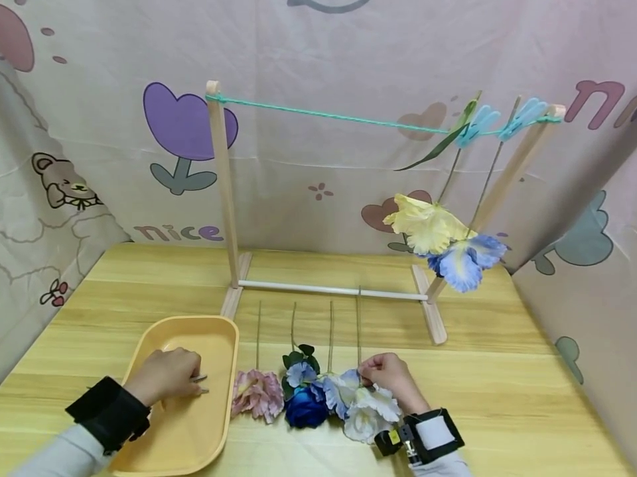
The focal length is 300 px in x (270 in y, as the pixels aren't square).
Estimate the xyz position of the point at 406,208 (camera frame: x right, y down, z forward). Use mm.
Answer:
(136, -51, 472)

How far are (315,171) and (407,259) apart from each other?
36.9 cm

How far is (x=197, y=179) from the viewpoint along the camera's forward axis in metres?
0.566

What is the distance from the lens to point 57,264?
581 millimetres

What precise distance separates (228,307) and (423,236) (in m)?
0.410

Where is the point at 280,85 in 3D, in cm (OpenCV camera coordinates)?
(-5.6, -24.7, 44.1)

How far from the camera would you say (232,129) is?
0.493 m

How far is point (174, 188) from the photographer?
0.582 metres

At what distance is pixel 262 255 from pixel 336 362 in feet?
1.083

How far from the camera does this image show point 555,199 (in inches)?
24.47

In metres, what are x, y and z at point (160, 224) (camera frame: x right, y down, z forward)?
(-0.359, -0.035, 0.678)

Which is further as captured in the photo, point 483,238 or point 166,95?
point 483,238

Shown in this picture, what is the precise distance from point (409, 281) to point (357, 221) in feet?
0.674

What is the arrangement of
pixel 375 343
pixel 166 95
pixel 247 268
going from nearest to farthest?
pixel 166 95, pixel 375 343, pixel 247 268

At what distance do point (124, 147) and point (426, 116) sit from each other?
507mm

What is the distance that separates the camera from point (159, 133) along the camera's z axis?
49.1 centimetres

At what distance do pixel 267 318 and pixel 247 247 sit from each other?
8.65 inches

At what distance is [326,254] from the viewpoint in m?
0.779

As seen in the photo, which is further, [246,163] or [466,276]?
[246,163]

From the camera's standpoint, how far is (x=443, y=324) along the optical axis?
624 millimetres

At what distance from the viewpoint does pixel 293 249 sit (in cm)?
77.1

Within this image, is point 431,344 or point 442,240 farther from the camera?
point 431,344

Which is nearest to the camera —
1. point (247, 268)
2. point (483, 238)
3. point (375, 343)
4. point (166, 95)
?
point (166, 95)
